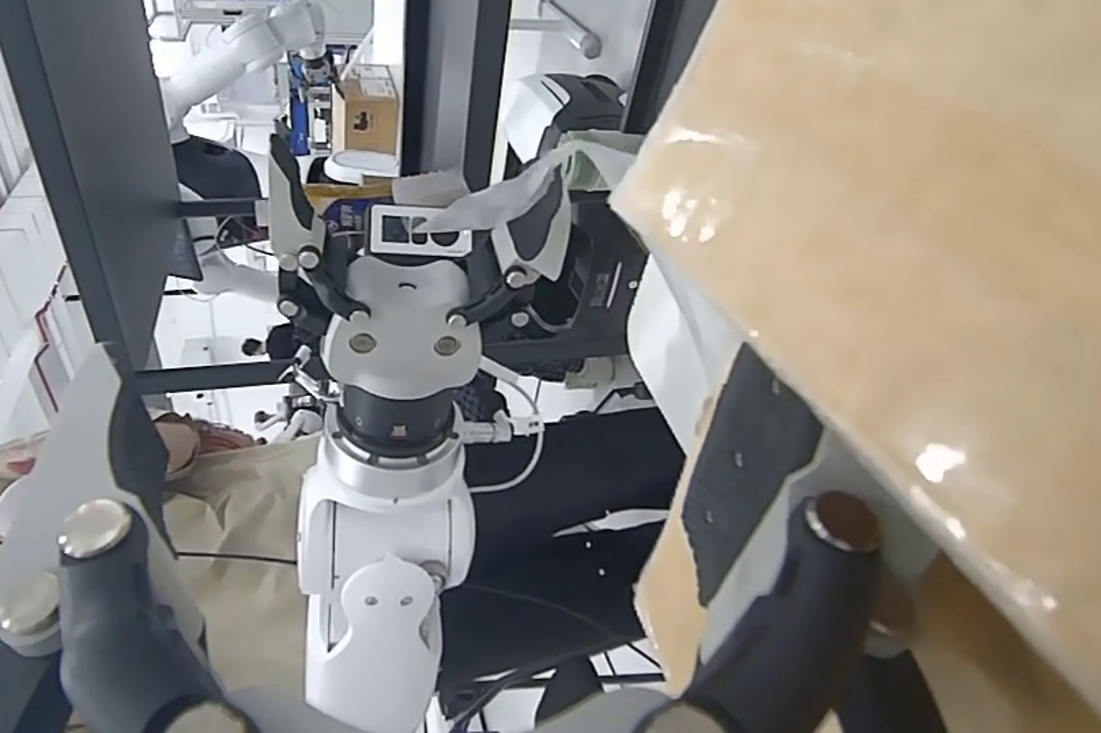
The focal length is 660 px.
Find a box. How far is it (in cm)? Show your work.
Position in the image: (366, 101)
Edge pixels: (366, 65), (366, 152)
Size in pixels = 152 - 65 = 87 px
Physical size ~ 20.4 cm
Distance = focal length * physical size / size in pixels = 660 * 20.4 / 87 = 154.8 cm
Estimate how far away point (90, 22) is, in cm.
53.5
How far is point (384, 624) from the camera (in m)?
0.37
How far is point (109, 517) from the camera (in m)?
0.08
